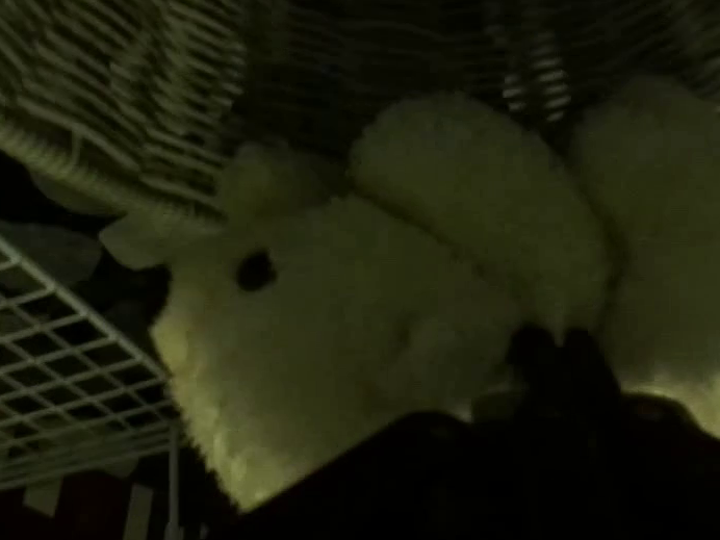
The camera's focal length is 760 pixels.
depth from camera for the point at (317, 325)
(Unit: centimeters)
16.6 cm
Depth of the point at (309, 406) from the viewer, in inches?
6.4 in
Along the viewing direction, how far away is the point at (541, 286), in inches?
6.5 in
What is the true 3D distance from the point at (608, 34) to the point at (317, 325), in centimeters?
20.0 cm
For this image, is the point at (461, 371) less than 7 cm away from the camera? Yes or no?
no
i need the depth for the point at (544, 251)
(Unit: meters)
0.164 m
